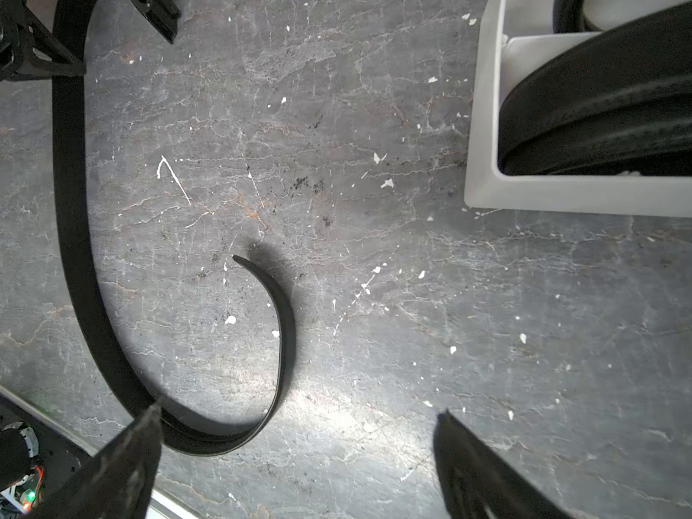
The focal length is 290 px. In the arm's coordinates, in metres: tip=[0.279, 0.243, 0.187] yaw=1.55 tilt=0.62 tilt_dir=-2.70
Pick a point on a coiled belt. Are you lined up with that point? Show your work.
Coiled belt: pixel (620, 89)
Spot straight below the gripper: (363, 337)
Gap right in the picture ≈ 0.121 m
Gap up in the picture ≈ 0.123 m
Picture right, in the arm's axes = (cos(yaw), sin(yaw)) = (cos(1.55), sin(1.55)) = (0.021, 1.000)
Picture up, in the arm's axes = (-sin(yaw), cos(yaw)) = (-1.000, 0.021)
Move = gap right * picture right + gap up * picture up = 0.121 * (0.021, 1.000) + 0.123 * (-1.000, 0.021) = (-0.120, 0.124) m
Target = tip + move = (0.279, 0.243) + (-0.120, 0.124) = (0.159, 0.367) m
Length of the move = sqrt((-0.120)^2 + 0.124^2) = 0.173 m
Lined up (within 0.02 m)? 0.173 >= 0.02, so no
